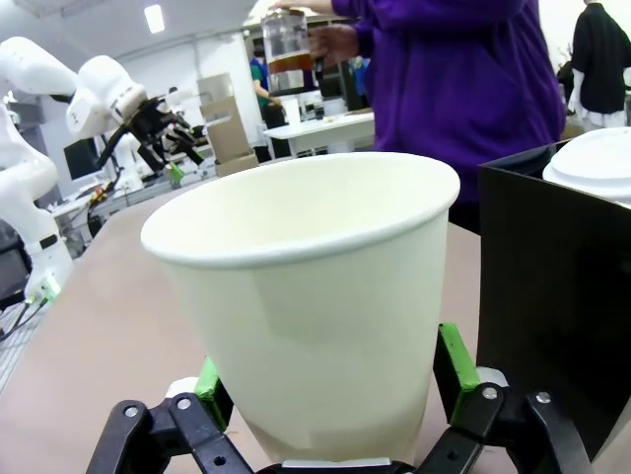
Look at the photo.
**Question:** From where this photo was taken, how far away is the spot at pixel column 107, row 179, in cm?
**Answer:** ~279.4 cm

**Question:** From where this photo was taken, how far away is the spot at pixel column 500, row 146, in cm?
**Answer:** ~42.4 cm

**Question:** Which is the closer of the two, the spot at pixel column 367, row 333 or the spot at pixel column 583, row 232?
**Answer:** the spot at pixel column 367, row 333

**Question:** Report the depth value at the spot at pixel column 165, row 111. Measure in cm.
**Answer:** ~62.9 cm

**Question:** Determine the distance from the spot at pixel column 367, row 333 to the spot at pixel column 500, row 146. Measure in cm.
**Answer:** ~44.9 cm

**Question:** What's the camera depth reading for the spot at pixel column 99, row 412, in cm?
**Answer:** ~24.3 cm

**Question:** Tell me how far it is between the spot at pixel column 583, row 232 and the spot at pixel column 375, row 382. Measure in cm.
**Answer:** ~10.3 cm

